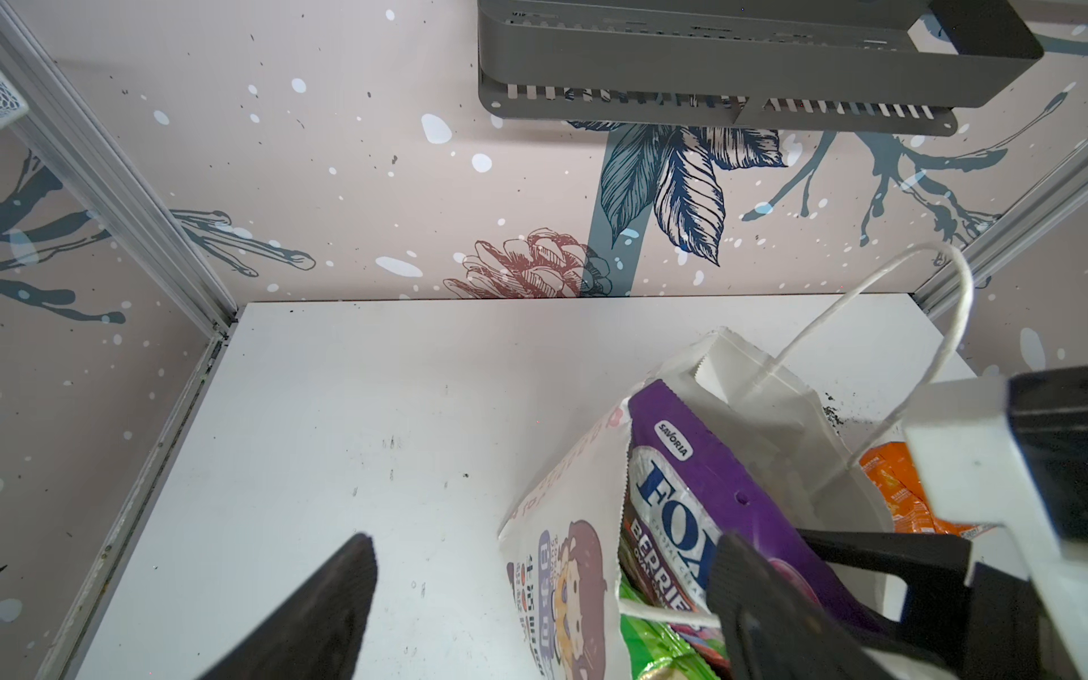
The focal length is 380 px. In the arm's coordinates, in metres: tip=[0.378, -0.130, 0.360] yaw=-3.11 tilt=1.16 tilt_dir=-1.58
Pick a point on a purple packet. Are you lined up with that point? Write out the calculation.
Purple packet: at (697, 497)
Spot straight below the gripper: (504, 640)
Offset right in the image ≈ 0.082 m
Offset up in the image ≈ 0.037 m
Image right, in the arm's axes = (cos(yaw), sin(yaw)) = (cos(-3.11), sin(-3.11)) = (-1.000, -0.032)
Image up, in the arm's axes = (-sin(yaw), cos(yaw)) = (0.032, -1.000)
Move = offset right × image right + offset up × image up = 0.082 × (-1.000, -0.032) + 0.037 × (0.032, -1.000) = (-0.081, -0.040) m
Goal = tip + move = (0.378, -0.130) + (-0.081, -0.040) = (0.297, -0.170) m
Length of the move = √((-0.081)² + (-0.040)²) = 0.090 m
Lined up (within 0.02 m)? 0.090 ≥ 0.02, so no
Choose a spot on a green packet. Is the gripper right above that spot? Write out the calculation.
Green packet: at (663, 657)
Spot straight below the gripper: (504, 640)
Offset right in the image ≈ 0.073 m
Offset up in the image ≈ -0.017 m
Image right, in the arm's axes = (cos(yaw), sin(yaw)) = (cos(-3.11), sin(-3.11)) = (-1.000, -0.032)
Image up, in the arm's axes = (-sin(yaw), cos(yaw)) = (0.032, -1.000)
Move = offset right × image right + offset up × image up = 0.073 × (-1.000, -0.032) + (-0.017) × (0.032, -1.000) = (-0.074, 0.015) m
Goal = tip + move = (0.378, -0.130) + (-0.074, 0.015) = (0.304, -0.115) m
Length of the move = √((-0.074)² + 0.015²) = 0.076 m
Lined up (within 0.02 m)? 0.076 ≥ 0.02, so no
